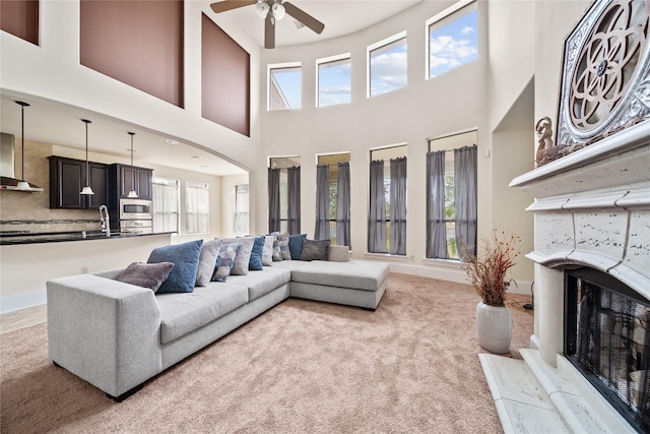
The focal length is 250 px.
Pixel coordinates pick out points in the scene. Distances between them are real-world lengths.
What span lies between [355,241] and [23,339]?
4458mm

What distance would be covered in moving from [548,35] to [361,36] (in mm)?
4009

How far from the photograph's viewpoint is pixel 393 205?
16.0ft

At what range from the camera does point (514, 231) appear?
359 centimetres

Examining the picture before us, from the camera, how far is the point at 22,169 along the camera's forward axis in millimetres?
4117

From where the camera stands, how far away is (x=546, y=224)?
5.52ft

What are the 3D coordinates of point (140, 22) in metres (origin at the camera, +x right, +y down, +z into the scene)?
(-2.55, -2.68, 3.48)

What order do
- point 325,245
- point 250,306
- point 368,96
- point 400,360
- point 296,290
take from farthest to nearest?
point 368,96
point 325,245
point 296,290
point 250,306
point 400,360

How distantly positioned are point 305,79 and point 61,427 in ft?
19.8

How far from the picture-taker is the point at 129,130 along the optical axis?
3863 millimetres

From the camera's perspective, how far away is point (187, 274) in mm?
2219

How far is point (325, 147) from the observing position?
5.45 meters

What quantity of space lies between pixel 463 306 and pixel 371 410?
6.97 ft

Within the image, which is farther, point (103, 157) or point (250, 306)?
point (103, 157)

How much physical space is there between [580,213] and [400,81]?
4.35 m

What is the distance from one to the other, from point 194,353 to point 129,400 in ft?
1.65

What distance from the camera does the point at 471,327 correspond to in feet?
8.01

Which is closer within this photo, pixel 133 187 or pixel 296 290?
pixel 296 290

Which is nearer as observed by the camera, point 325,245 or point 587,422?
point 587,422

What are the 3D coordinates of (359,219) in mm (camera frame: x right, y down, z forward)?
(696, 42, 5160)

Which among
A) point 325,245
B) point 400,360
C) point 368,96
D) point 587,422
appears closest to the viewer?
point 587,422

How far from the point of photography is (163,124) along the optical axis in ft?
12.2

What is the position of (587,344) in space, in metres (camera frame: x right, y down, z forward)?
(1.49, 0.72, 1.43)
